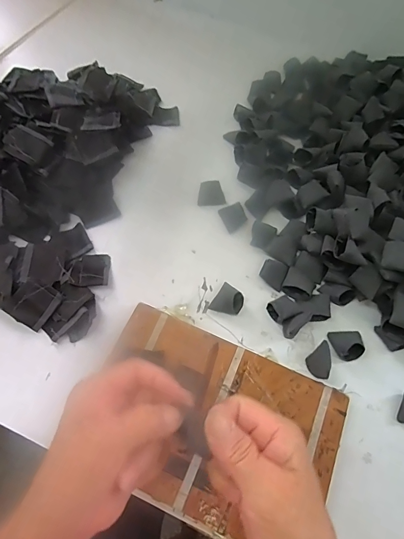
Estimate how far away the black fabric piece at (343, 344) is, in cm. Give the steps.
Opposite edges: (330, 343), (363, 343)
True size ≈ 4.1 cm
Apparent size = 363 − 330 = 33 px
Focal length ≈ 360 px
Distance = focal length × true size ÷ apparent size = 360 × 4.1 ÷ 33 = 44.7 cm
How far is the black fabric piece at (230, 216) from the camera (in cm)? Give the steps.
Opposite edges: (224, 207), (236, 231)
True size ≈ 4.0 cm
Apparent size = √((236 − 224)² + (231 − 207)²) = 27 px
Distance = focal length × true size ÷ apparent size = 360 × 4.0 ÷ 27 = 53.3 cm
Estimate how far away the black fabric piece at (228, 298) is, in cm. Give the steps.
Opposite edges: (226, 282), (207, 310)
True size ≈ 4.3 cm
Apparent size = √((226 − 207)² + (310 − 282)²) = 34 px
Distance = focal length × true size ÷ apparent size = 360 × 4.3 ÷ 34 = 45.5 cm
